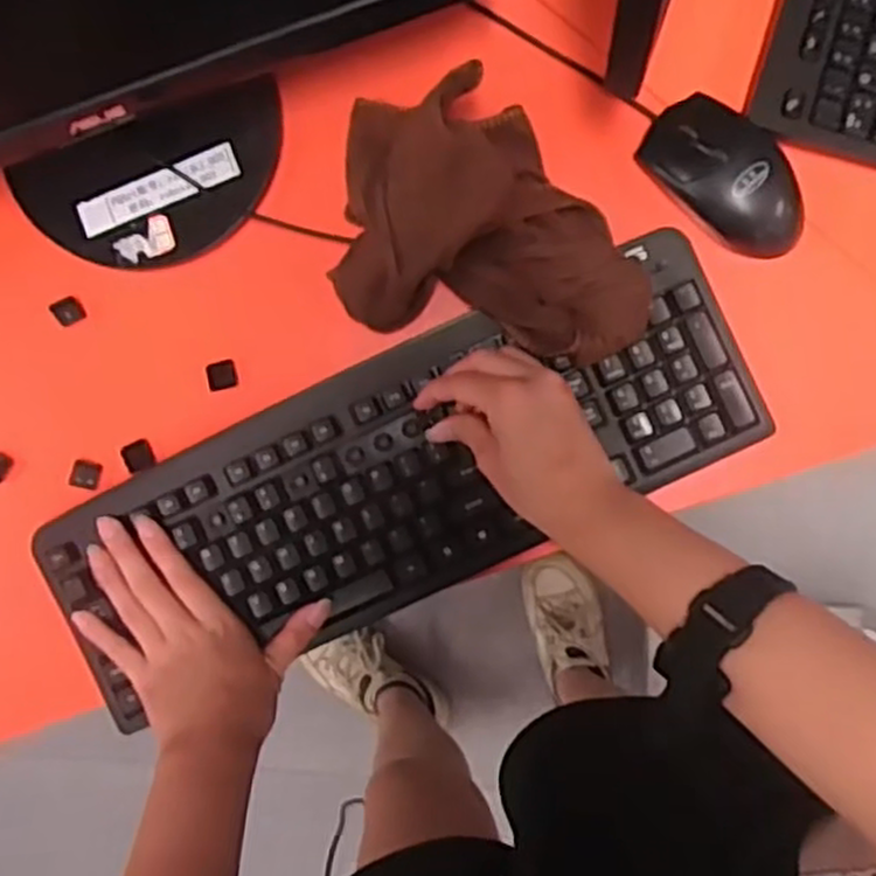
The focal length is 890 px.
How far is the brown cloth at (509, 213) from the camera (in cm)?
51.4
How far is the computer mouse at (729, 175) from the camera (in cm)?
52.1
